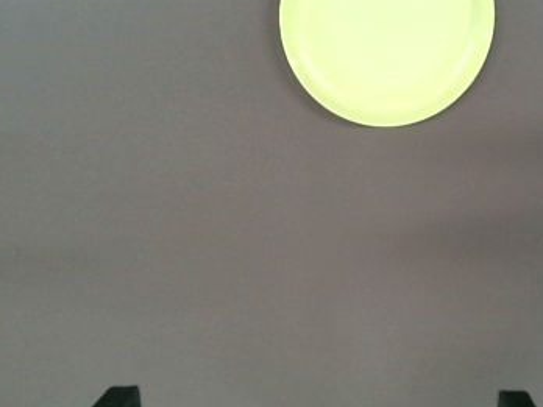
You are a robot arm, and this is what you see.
Estimate how far from the lens the spot at pixel <486, 267> is. Tell me briefly.
Answer:
The depth is 574 mm.
Where along the depth axis is the spot at pixel <504, 153>, counting from the camera? Tell me briefly.
Answer:
Close to 540 mm.
How far do you reckon the spot at pixel <86, 342> is from the spot at pixel <389, 13>? Tell me briefly.
Answer:
I'd say 431 mm.
What distance separates the spot at pixel <389, 13> from the camera? Tell me briefly.
Answer:
It's 511 mm away.
How much distance lies between the spot at pixel <517, 211> and the spot at pixel <131, 183>, point to point? Tell me briefly.
Answer:
364 mm
The spot at pixel <517, 211> or the spot at pixel <192, 398>: which one is farther away from the camera? Tell me briefly.
Answer:
It would be the spot at pixel <192, 398>.
From the camera, how far is the spot at pixel <86, 342>? Tell me briefly.
Answer:
I'd estimate 635 mm.
